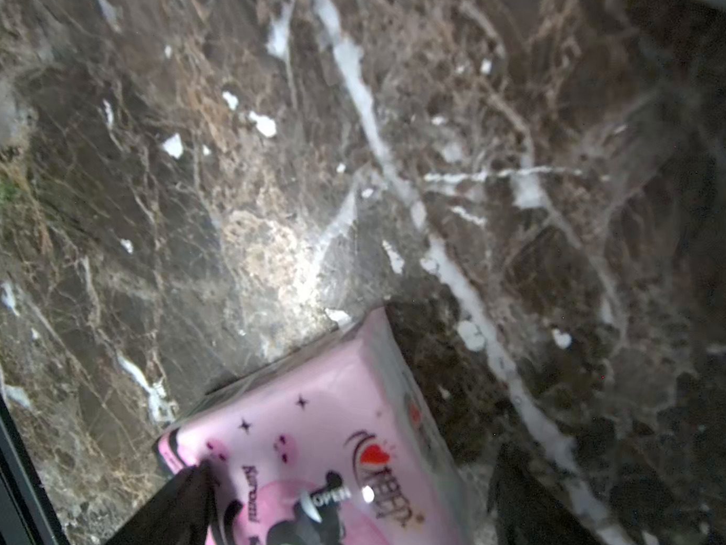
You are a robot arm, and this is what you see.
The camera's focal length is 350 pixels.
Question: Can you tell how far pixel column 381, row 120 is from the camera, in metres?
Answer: 0.09 metres.

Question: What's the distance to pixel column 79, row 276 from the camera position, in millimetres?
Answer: 123 millimetres.

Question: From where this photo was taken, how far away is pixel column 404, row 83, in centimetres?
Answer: 9 centimetres.

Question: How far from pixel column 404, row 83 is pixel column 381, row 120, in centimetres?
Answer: 1 centimetre.

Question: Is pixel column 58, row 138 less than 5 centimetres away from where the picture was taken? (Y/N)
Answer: N.

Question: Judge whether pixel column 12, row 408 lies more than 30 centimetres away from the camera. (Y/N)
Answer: N.

